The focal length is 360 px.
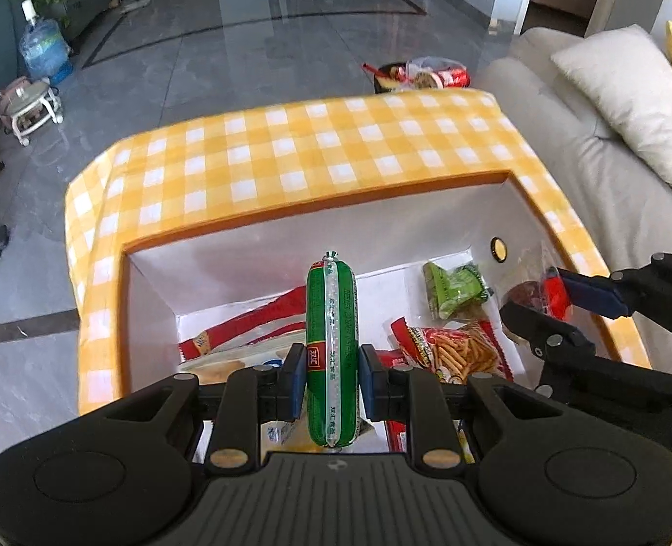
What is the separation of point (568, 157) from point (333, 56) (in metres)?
1.191

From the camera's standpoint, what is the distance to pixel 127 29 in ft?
5.661

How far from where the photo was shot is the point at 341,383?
0.445 feet

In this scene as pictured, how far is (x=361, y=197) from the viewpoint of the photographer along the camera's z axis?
239 mm

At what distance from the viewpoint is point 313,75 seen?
1.278 m

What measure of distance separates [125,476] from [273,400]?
5.4 cm

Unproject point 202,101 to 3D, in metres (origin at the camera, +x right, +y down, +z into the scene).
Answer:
(-0.497, -0.635, 1.179)

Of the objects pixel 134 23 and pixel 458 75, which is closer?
pixel 458 75

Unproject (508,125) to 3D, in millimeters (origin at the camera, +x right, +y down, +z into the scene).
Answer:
(265, -225, 479)

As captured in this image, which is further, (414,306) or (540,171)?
(540,171)

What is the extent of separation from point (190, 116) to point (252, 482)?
4.351 feet

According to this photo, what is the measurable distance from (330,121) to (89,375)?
413 mm

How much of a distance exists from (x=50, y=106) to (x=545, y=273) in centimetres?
182.5

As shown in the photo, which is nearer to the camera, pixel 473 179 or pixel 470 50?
pixel 473 179

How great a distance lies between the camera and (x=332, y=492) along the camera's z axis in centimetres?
5.3

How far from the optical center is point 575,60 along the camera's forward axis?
46.9 centimetres

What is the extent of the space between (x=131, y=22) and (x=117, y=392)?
110.93 inches

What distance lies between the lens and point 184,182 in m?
0.395

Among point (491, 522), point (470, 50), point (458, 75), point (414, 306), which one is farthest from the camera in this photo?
point (470, 50)

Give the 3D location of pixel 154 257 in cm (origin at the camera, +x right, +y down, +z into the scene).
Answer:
(-12.5, -1.0, 22.8)

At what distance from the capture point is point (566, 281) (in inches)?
6.43

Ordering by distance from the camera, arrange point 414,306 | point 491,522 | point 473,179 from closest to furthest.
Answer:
point 491,522 < point 473,179 < point 414,306

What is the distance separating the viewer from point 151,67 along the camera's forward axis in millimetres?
1369
